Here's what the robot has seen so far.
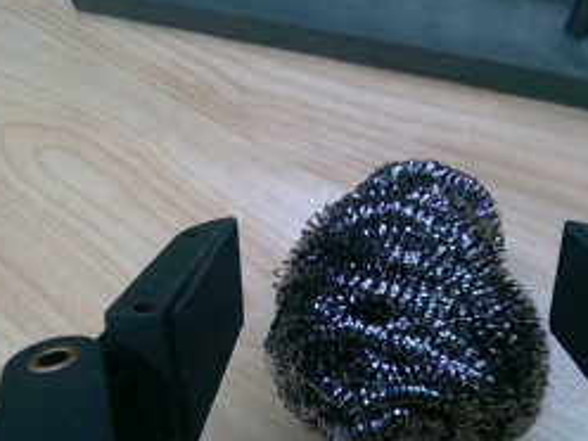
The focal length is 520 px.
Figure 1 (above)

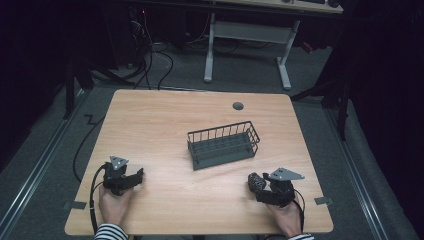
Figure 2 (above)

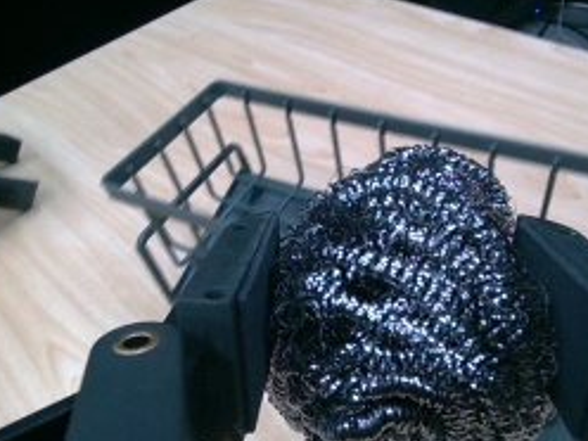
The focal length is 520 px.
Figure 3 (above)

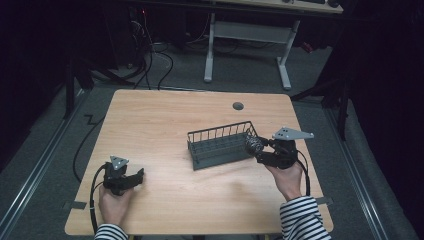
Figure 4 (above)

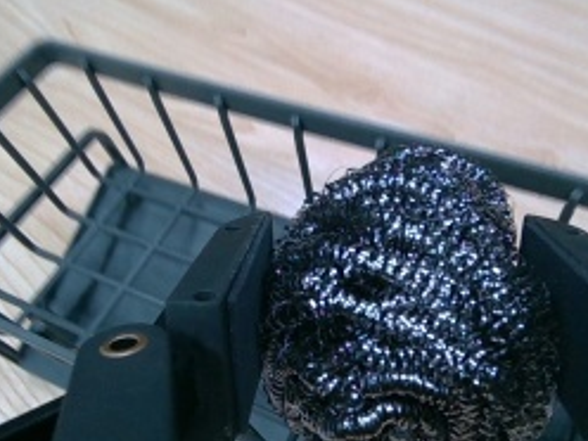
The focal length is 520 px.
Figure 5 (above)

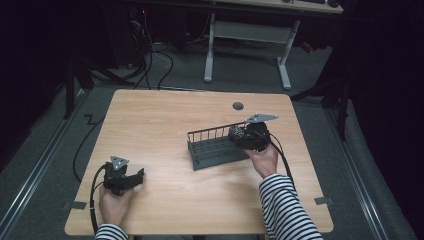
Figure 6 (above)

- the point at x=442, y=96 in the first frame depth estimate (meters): 0.183
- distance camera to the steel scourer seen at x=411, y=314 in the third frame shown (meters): 0.079
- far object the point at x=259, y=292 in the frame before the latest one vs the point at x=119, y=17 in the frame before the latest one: point at x=119, y=17 in the frame before the latest one
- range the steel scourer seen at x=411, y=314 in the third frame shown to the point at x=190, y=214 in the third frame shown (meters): 0.155
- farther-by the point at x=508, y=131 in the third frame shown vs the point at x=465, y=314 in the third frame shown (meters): 0.297
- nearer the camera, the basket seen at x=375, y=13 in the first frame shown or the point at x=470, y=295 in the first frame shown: point at x=470, y=295 in the first frame shown
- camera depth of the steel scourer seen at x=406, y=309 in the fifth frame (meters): 0.079
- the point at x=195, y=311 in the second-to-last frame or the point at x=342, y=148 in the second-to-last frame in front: point at x=195, y=311 in the second-to-last frame
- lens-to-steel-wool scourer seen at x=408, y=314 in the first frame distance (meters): 0.086
